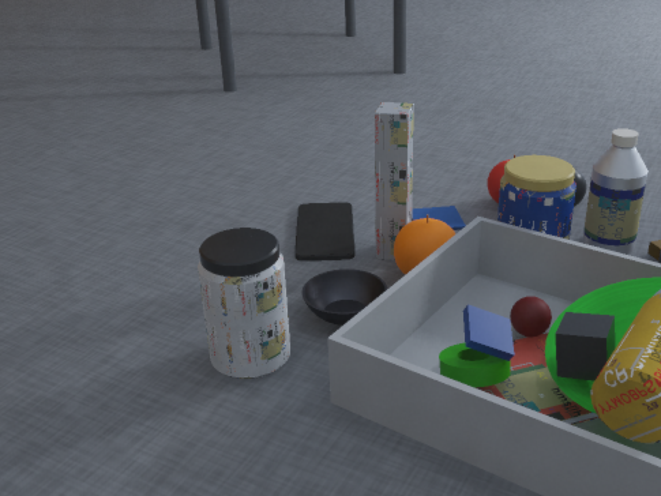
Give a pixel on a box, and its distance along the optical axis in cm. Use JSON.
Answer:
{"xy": [393, 173], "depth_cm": 92.8}

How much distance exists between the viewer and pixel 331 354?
714mm

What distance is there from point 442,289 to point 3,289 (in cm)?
52.8

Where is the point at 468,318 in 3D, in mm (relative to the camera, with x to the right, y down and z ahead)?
(128, 65, 716)

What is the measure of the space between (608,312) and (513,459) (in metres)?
0.214

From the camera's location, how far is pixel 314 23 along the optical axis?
2.204 meters

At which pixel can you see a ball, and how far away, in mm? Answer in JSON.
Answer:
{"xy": [530, 316], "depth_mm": 786}

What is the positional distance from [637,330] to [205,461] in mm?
385

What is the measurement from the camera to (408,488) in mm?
641

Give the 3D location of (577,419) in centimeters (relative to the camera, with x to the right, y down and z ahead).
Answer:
(22.4, 15.5, 69.6)

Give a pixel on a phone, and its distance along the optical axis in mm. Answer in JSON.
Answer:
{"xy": [325, 232], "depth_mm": 1042}

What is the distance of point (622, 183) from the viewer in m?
0.926

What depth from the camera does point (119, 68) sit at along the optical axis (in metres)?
1.838

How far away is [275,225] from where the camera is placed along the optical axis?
1084 millimetres

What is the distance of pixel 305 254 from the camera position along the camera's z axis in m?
0.990

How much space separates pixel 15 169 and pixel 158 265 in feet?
1.483

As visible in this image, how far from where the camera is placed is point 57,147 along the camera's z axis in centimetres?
138.5
